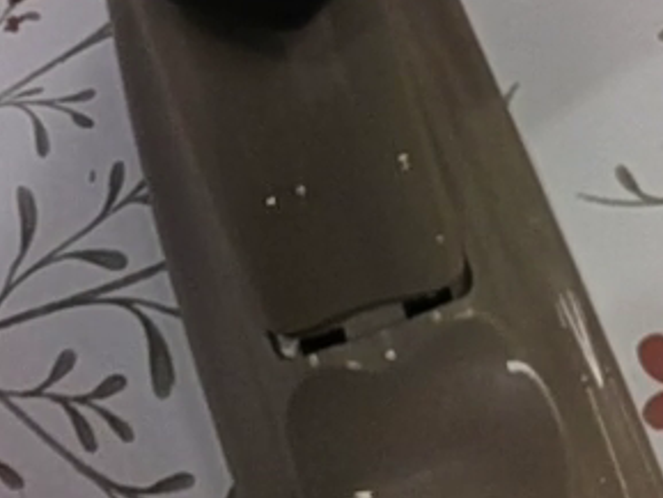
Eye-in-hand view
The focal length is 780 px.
Along the viewing direction, how far away is the surface at <418, 127> in inches? Answer in JSON. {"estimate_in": 3.5}
How far does the surface at <563, 170> lie from the point of view of this shot in inches? Answer in JSON. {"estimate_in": 4.3}
So is the surface at <303, 255> further from the camera than 8 inches, would you say? Answer in JSON. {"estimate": false}
Which is at less depth: the surface at <574, 191> or the surface at <455, 237>? Answer in JSON. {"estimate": "surface at <455, 237>"}
Is it more than 2 inches from the camera to the surface at <223, 377>? Answer in JSON. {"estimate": true}
Distance of the surface at <574, 191> relative to the surface at <223, 377> in inches? Answer in JSON. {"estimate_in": 2.2}
distance camera the surface at <352, 386>
(in inches) Answer in JSON. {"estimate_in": 3.4}
How far is the surface at <418, 127> away from the surface at <455, 237> in inches? Answer in JSON. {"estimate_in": 0.5}
